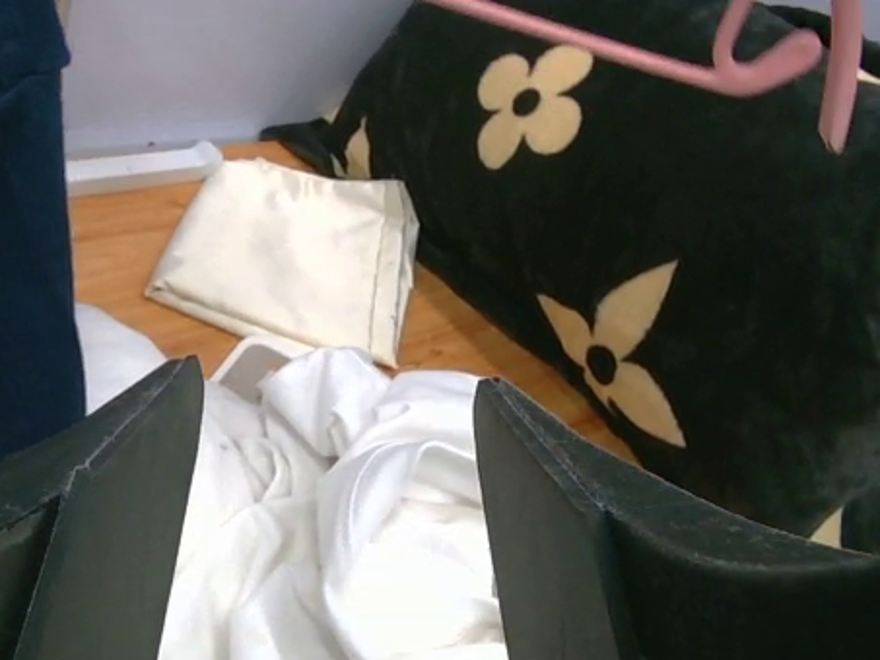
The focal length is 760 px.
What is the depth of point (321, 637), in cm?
25.1
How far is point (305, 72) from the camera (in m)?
0.870
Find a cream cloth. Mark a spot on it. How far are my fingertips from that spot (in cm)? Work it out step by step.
Where the fingertips would meet: at (336, 388), depth ≈ 14.9 cm
Cream cloth: at (286, 253), depth ≈ 68.7 cm
Ahead = object depth - fingertip depth = 68.7 - 14.9 = 53.8 cm
Right of the fingertips ≈ -4.8 cm
Down from the fingertips ≈ -5.5 cm
Total distance = √(ahead² + right² + down²) = √(53.8² + (-4.8)² + (-5.5)²) = 54.3 cm
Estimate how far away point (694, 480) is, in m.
0.559
